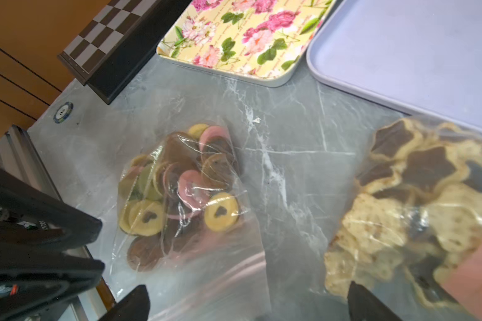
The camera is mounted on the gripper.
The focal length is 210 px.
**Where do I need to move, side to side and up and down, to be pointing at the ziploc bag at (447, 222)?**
right by 3.8 inches, then up by 0.9 inches

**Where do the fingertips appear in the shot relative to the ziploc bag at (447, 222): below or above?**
below

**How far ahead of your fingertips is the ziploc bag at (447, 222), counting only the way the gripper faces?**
0.8 inches

